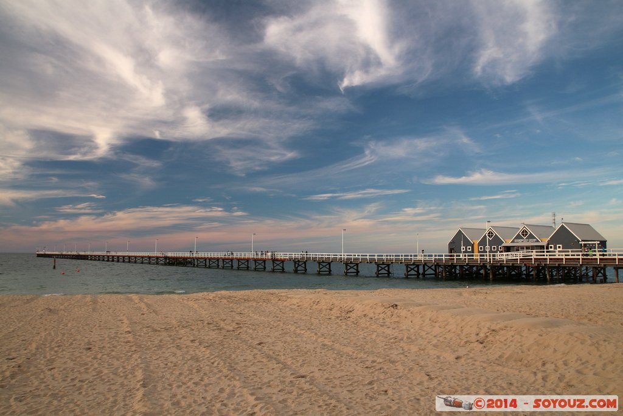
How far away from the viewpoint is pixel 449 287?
35.9 metres

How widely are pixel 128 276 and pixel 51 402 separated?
49.2 m

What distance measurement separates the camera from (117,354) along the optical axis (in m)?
9.45

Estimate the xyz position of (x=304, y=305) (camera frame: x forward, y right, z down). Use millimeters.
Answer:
(17062, -332, 4616)

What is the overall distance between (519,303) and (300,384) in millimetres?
12995

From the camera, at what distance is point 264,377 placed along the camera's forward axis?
7672 millimetres

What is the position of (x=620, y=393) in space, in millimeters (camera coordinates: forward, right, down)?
(6223, 5339, 3209)

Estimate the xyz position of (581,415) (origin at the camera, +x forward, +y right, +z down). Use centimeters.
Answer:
(569, 427, 328)

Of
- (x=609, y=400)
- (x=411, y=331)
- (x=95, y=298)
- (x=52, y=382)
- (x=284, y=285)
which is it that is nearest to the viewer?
(x=609, y=400)

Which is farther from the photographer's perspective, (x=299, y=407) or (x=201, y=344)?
(x=201, y=344)

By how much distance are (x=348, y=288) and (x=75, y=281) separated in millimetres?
30362

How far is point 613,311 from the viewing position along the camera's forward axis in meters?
13.7

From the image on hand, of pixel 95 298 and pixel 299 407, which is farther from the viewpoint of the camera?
pixel 95 298

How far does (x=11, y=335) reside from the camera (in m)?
11.5

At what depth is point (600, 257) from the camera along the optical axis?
114ft

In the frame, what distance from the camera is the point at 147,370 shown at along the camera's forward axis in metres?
8.27

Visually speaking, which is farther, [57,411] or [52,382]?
[52,382]

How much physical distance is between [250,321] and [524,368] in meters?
9.02

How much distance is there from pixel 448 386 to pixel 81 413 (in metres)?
6.59

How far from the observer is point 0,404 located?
640cm

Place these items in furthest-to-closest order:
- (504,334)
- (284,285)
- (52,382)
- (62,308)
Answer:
1. (284,285)
2. (62,308)
3. (504,334)
4. (52,382)

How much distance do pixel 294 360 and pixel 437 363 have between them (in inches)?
132

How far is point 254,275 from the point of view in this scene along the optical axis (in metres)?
57.1
